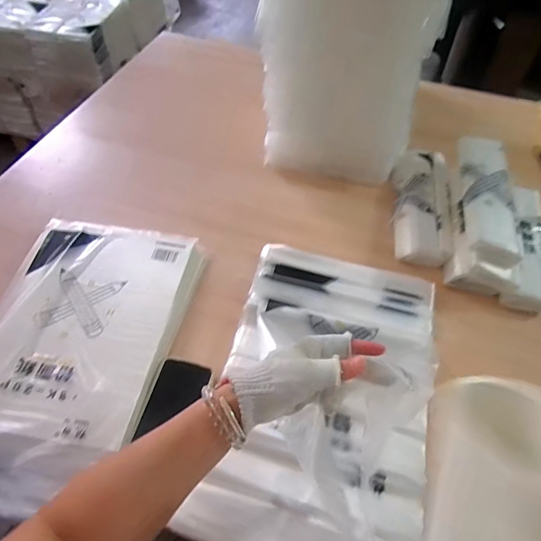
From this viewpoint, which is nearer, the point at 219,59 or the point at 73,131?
the point at 73,131

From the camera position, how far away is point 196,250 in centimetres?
77.6

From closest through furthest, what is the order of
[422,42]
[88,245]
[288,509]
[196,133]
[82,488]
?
[82,488], [288,509], [422,42], [88,245], [196,133]

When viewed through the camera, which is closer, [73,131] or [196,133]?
[73,131]

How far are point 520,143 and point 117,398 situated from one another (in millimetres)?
1056

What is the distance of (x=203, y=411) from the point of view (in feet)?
1.252

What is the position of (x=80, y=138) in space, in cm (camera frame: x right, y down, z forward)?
(-46.7, -32.4, 106.3)

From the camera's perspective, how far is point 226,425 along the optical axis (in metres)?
0.382

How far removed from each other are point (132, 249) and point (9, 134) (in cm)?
196.9

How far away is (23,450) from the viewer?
550 mm

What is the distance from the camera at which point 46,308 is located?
2.237ft

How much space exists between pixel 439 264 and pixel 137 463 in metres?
0.619

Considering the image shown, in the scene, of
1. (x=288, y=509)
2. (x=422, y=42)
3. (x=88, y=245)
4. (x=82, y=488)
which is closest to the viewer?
(x=82, y=488)

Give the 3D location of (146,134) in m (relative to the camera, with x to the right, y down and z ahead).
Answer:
(-0.355, -0.390, 1.237)

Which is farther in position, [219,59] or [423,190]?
[219,59]

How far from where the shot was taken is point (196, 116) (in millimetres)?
1366

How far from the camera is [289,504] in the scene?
54.6 cm

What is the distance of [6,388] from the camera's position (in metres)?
0.603

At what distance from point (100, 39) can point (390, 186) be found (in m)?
1.426

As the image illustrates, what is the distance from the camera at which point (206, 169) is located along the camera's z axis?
1.336 metres

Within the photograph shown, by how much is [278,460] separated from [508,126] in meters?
1.001

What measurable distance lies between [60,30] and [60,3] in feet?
1.082

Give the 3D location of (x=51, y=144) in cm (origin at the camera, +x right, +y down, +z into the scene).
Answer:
(-50.3, -29.0, 99.1)
